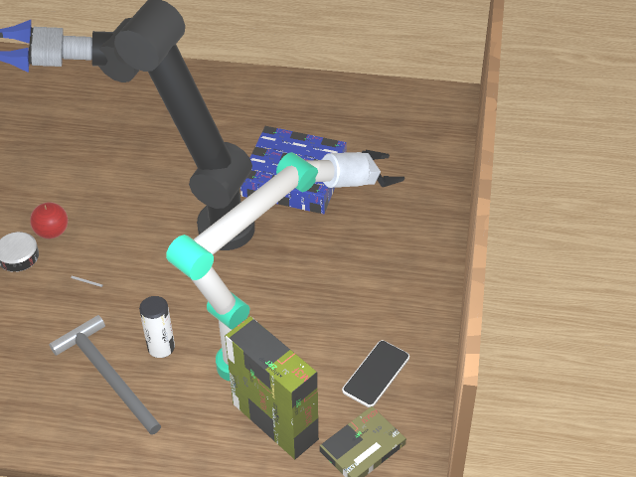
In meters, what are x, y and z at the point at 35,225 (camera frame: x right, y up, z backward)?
(-0.583, 0.028, -2.459)

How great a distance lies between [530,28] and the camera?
4187 millimetres

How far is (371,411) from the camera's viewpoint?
218.8 cm

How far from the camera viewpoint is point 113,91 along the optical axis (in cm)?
280.0

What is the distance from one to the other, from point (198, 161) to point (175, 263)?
1.402ft

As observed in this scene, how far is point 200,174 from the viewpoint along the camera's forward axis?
7.649 ft

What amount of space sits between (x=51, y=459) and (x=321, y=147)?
887mm

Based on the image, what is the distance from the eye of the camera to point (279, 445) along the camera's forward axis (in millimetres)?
2166

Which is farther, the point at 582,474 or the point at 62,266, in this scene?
the point at 582,474

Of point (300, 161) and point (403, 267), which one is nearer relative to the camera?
point (300, 161)

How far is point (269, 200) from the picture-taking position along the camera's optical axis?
2.114 m

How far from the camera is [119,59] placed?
237.7cm

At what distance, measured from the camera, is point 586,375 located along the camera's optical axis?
3227 millimetres

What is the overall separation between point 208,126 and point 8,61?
1.447ft

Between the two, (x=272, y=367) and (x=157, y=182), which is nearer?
(x=272, y=367)

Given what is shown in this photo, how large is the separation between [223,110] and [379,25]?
1.585 metres

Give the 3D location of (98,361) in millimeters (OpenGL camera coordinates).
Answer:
(-417, -233, -2266)
